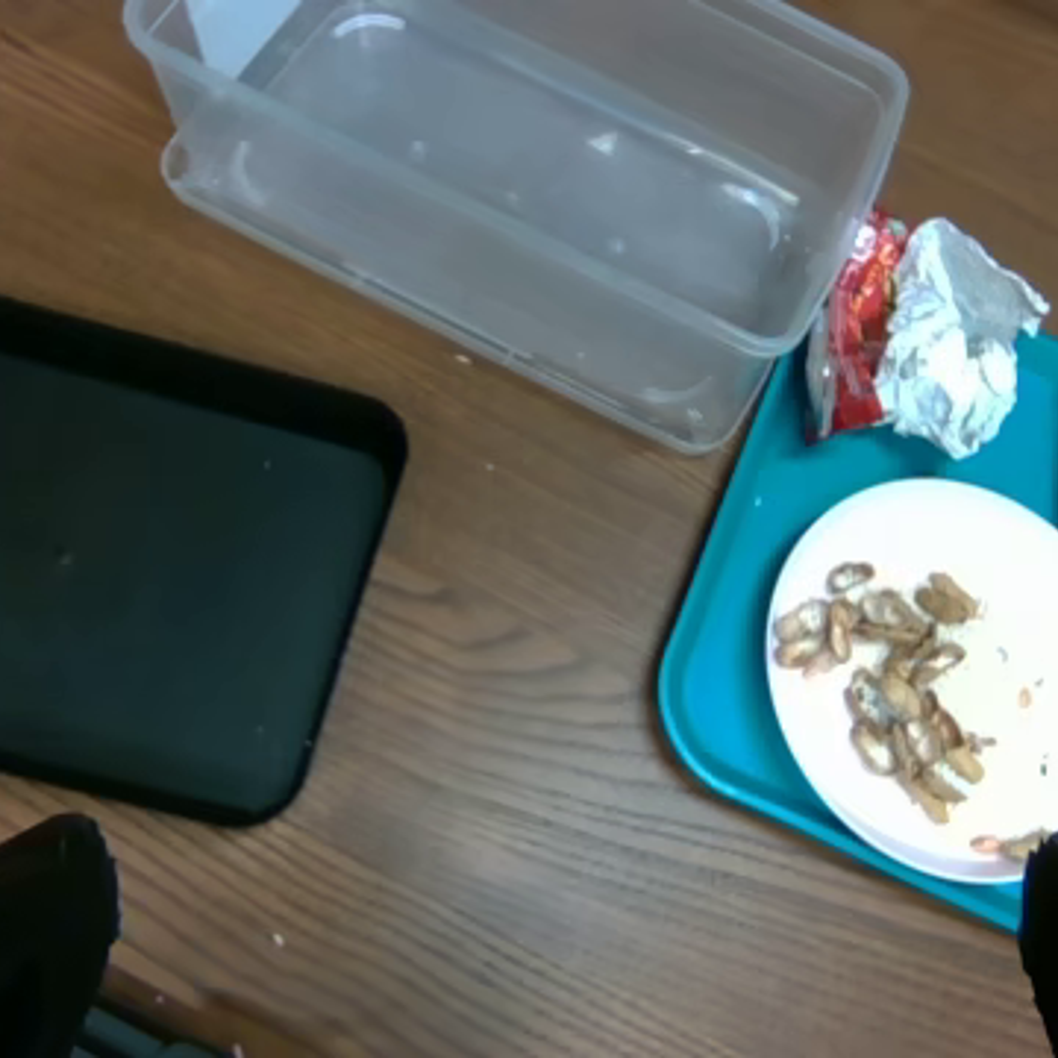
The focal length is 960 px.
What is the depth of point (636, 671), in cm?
43.3
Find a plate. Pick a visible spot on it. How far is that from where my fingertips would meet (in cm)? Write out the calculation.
Where the fingertips would meet: pixel (562, 869), depth ≈ 9.5 cm
Plate: pixel (1044, 689), depth ≈ 45.0 cm
Forward = object depth - fingertip depth = 45.0 - 9.5 = 35.5 cm
Right of the fingertips ≈ 22.5 cm
Down from the fingertips ≈ 4.1 cm
Straight-line distance = √(forward² + right² + down²) = √(35.5² + 22.5² + 4.1²) = 42.2 cm
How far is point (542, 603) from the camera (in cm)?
43.6
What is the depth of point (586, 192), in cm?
51.6
